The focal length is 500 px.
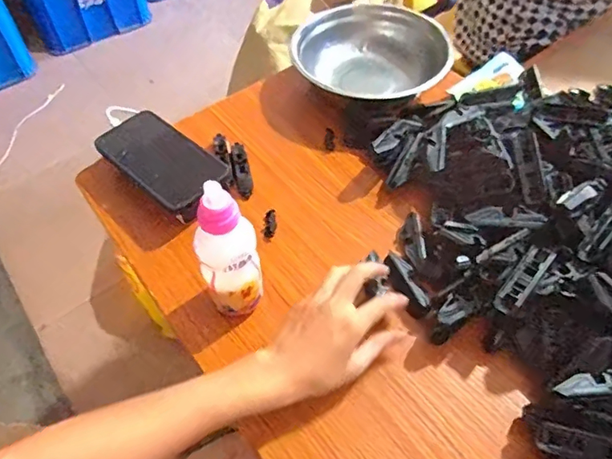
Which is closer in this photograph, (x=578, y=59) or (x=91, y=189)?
(x=91, y=189)

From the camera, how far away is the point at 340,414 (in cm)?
41.8

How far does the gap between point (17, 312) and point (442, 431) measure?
118.9 centimetres

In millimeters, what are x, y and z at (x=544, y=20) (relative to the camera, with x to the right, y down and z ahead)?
(417, -366, 886)

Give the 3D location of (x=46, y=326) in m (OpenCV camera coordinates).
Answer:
(-0.622, 0.233, 1.179)

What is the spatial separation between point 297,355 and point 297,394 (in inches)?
1.18

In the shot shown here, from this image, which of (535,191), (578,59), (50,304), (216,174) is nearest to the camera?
(535,191)

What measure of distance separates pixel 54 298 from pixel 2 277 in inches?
8.77

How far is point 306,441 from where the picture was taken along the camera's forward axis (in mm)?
409

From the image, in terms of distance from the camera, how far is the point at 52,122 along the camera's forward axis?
1696 mm

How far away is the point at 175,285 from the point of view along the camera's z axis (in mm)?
509

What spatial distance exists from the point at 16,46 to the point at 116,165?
64.39 inches

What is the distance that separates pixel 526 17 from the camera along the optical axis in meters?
0.89

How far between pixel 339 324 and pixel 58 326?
100.5 cm

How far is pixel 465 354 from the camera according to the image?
45.9 cm

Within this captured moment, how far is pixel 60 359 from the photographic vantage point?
1.15 m

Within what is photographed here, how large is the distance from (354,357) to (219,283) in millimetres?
131

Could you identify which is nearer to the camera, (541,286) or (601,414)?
(601,414)

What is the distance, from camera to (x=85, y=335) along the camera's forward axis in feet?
3.87

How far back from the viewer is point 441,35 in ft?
2.07

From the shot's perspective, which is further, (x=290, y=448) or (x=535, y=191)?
(x=535, y=191)

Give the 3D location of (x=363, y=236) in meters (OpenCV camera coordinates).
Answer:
(0.063, 0.008, 0.551)

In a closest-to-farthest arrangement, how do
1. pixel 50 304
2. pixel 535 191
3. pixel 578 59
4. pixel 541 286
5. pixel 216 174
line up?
pixel 541 286 → pixel 535 191 → pixel 216 174 → pixel 578 59 → pixel 50 304
